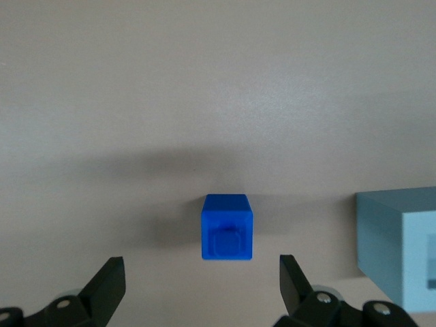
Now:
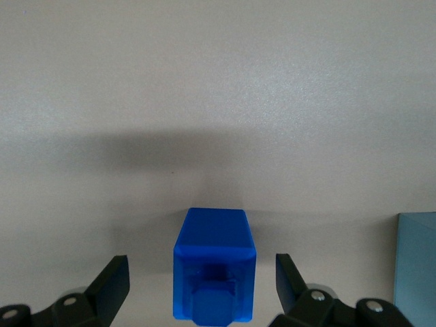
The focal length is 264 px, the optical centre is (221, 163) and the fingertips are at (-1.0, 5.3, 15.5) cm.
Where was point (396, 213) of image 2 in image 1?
[354, 192]
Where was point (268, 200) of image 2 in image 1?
[262, 187]
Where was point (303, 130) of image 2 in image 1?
[284, 136]
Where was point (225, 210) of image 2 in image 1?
[232, 195]
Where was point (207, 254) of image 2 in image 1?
[222, 215]
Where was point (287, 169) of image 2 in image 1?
[274, 164]
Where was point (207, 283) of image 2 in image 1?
[222, 230]
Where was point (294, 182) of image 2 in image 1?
[280, 173]
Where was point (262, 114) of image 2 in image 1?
[255, 127]
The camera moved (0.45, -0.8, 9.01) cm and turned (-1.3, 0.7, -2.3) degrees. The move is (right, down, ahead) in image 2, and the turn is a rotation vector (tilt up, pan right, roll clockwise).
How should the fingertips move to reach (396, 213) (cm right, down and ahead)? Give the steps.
Same point in image 1: (354, 192)
Lens distortion: small
Corrected for the turn = (354, 192) rotated by (1.3, -0.7, 2.3) degrees = (349, 191)
Parallax in x = 349 − 396 = -47 px
Pixels from centre = 349 − 221 = 128 px
Depth = (focal length × move right − pixels from centre × move ahead) / parallax = (264 × 0.45 − 128 × 9.01) / (-47) = (118.8 − 1153.28) / (-47) = -1034.48 / (-47) = 22.0 cm
Right of the camera ≈ 14.9 cm
Down from the camera ≈ 4.2 cm
From the fingertips = (right, down, depth) − fingertips = (14.9, 4.2, 22.0) − (-1.0, 5.3, 15.5) = (15.9, -1.1, 6.5) cm
Would closing now pinch that exact spot? no
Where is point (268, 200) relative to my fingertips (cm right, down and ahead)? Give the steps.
Same point in image 1: (262, 187)
Lens distortion: small
Corrected for the turn = (262, 187) rotated by (1.3, -0.7, 2.3) degrees = (258, 182)
Parallax in y = 182 − 200 = -18 px
Pixels from centre = 182 − 163 = 19 px
Depth = (focal length × move down − pixels from centre × move ahead) / parallax = (264 × (-0.8) − 19 × 9.01) / (-18) = (-211.2 − 171.19) / (-18) = -382.39 / (-18) = 21.2 cm
Right of the camera = (x − centre x) × depth / focal length = (268 − 221) × 21.2 / 264 = 3.8 cm
Down from the camera = (y − centre y) × depth / focal length = (200 − 163) × 21.2 / 264 = 3.0 cm
From the fingertips = (right, down, depth) − fingertips = (3.8, 3.0, 21.2) − (-1.0, 5.3, 15.5) = (4.8, -2.3, 5.7) cm
Would closing now pinch that exact spot? no
